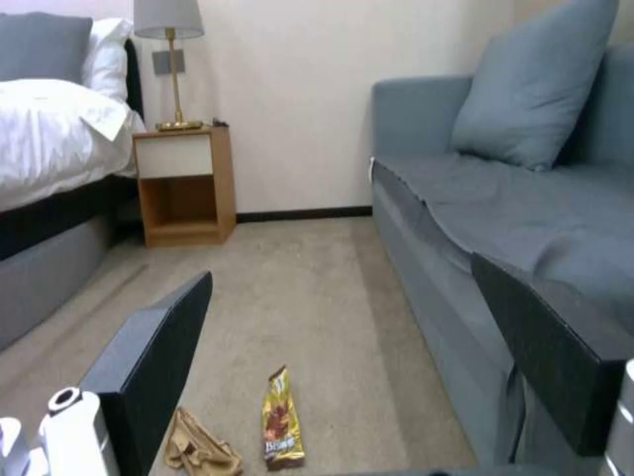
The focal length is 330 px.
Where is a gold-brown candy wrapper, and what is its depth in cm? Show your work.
Position in the image: (281, 422)
Endpoints: (262, 421), (297, 415)
Span in the image = sqrt((297 - 262)^2 + (421 - 415)^2) = 36 px
Physical span ≈ 7.1 cm
Distance = focal length * physical span / span in the image = 330 * 7.1 / 36 = 65.1 cm
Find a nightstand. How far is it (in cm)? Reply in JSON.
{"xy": [183, 166], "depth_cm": 158.0}
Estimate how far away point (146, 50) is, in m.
1.79
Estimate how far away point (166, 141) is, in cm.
154.9
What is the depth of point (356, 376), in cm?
79.3
